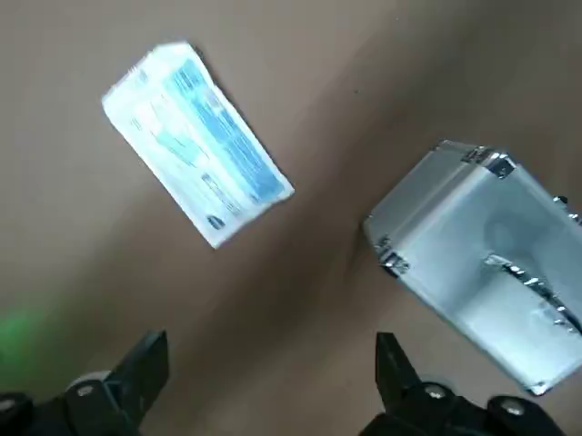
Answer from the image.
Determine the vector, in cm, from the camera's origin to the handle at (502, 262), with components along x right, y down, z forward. 20.0, 3.8, 33.4
